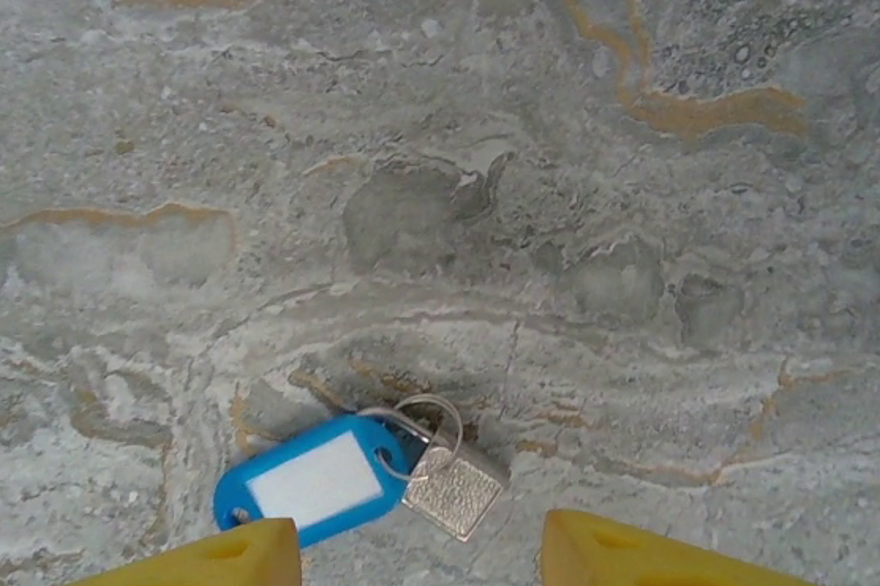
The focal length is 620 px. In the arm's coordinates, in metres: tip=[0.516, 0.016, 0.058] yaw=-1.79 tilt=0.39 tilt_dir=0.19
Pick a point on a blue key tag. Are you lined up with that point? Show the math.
Blue key tag: at (310, 480)
Spot straight below the gripper: (443, 478)
Error right in the image: about -0.028 m
Error up in the image: about -0.002 m
Image right, in the arm's axes = (cos(yaw), sin(yaw)) = (cos(-1.79), sin(-1.79)) = (-0.217, -0.976)
Image up, in the arm's axes = (-sin(yaw), cos(yaw)) = (0.976, -0.217)
Move = error right * image right + error up * image up = -0.028 * (-0.217, -0.976) + (-0.002) * (0.976, -0.217) = (0.004, 0.028) m
Goal = tip + move = (0.516, 0.016) + (0.004, 0.028) = (0.520, 0.044) m
Length of the move = sqrt(0.004^2 + 0.028^2) = 0.028 m
Lined up (within 0.02 m)? 0.028 >= 0.02, so no
